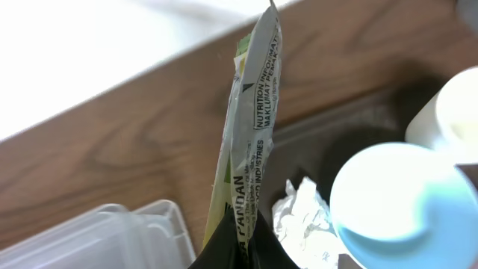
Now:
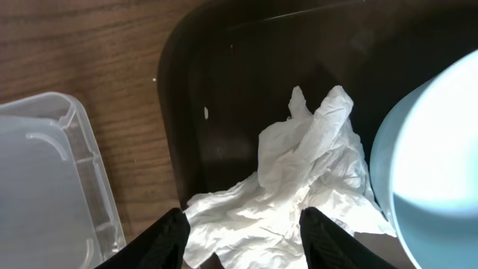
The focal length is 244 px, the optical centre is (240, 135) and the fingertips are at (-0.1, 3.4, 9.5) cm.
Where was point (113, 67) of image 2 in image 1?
[190, 182]
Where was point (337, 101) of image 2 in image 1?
[306, 186]
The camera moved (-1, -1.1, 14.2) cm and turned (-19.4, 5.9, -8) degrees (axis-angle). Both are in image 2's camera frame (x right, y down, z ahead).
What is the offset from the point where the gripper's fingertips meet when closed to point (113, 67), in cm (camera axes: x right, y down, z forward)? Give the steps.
In image 1: (190, 182)
Lens distortion: small
Without the rotation = (190, 182) rotated by (19.4, -5.9, 8) degrees = (163, 89)
Disparity in x = 163 − 113 = 50 px
Pixels from centre = 163 − 240 = -77 px
Depth = (focal length × move right − pixels from centre × move ahead) / disparity = (244 × (-1) − (-77) × 14.2) / 50 = (-244 − (-1093.4)) / 50 = 849.4 / 50 = 17.0 cm
Right of the camera = (x − centre x) × depth / focal length = (113 − 240) × 17.0 / 244 = -8.8 cm
Down from the camera = (y − centre y) × depth / focal length = (67 − 135) × 17.0 / 244 = -4.7 cm
Offset = (right, down, depth) − fingertips = (-8.8, -4.7, 17.0) − (-0.1, 3.4, 9.5) = (-8.7, -8.1, 7.5) cm
If I closed now, would that point be between the fingertips? no
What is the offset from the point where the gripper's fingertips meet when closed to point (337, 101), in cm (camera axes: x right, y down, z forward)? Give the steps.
In image 1: (306, 186)
Lens distortion: small
Without the rotation = (306, 186) rotated by (19.4, -5.9, 8) degrees = (277, 109)
Disparity in x = 277 − 337 = -60 px
Pixels from centre = 277 − 240 = 37 px
Depth = (focal length × move right − pixels from centre × move ahead) / disparity = (244 × (-1) − 37 × 14.2) / (-60) = (-244 − 525.4) / (-60) = -769.4 / (-60) = 12.8 cm
Right of the camera = (x − centre x) × depth / focal length = (337 − 240) × 12.8 / 244 = 5.1 cm
Down from the camera = (y − centre y) × depth / focal length = (101 − 135) × 12.8 / 244 = -1.8 cm
Offset = (right, down, depth) − fingertips = (5.1, -1.8, 12.8) − (-0.1, 3.4, 9.5) = (5.2, -5.2, 3.3) cm
If I closed now, would that point be between the fingertips? no
